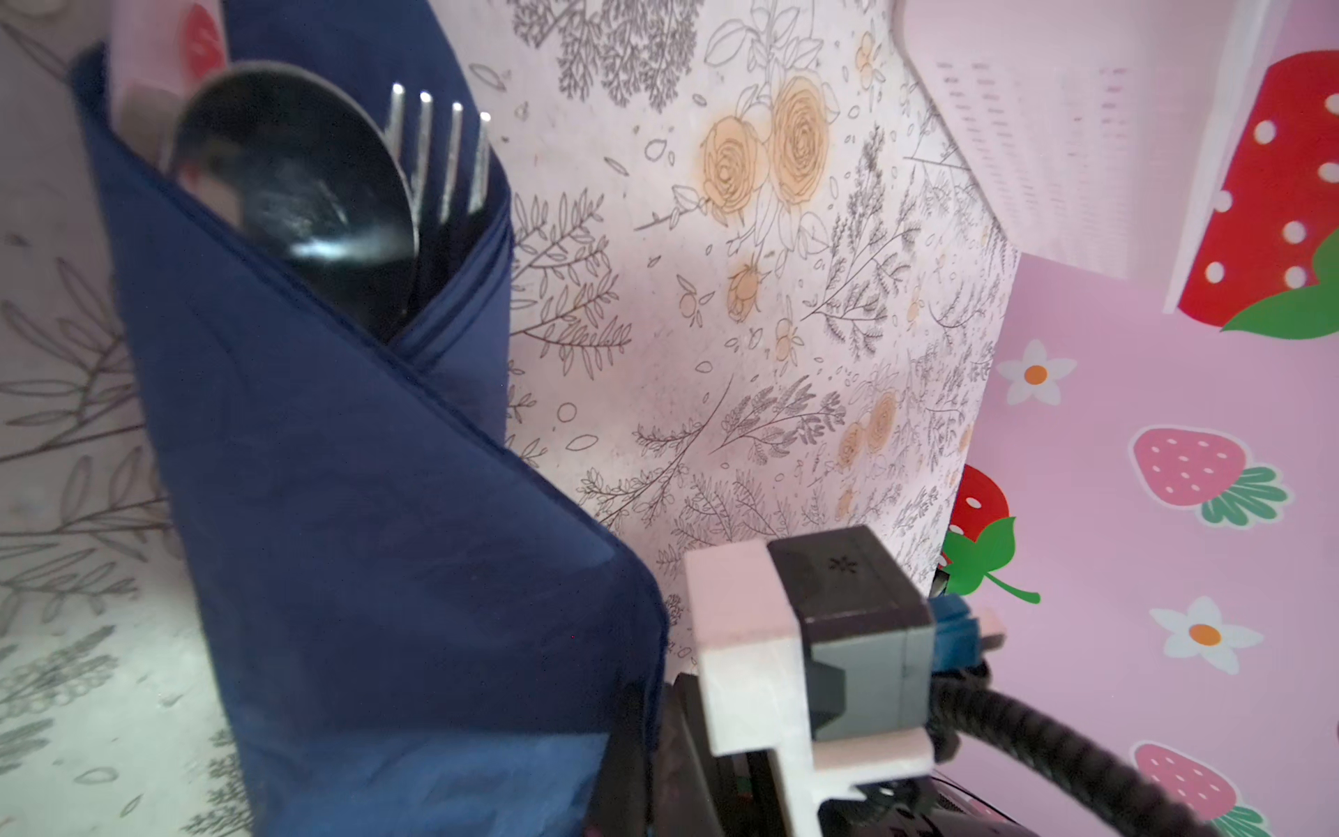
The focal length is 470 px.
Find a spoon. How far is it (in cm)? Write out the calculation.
Location: (281, 158)
Opposite edges: (264, 251), (369, 118)
Apparent size = √((369 − 264)² + (251 − 118)²) = 169 px
True size ≈ 2.9 cm
Depth = focal length × true size / apparent size = 470 × 2.9 / 169 = 8.1 cm
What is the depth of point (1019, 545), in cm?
51.7
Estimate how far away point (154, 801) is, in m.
0.10
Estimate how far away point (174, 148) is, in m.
0.07
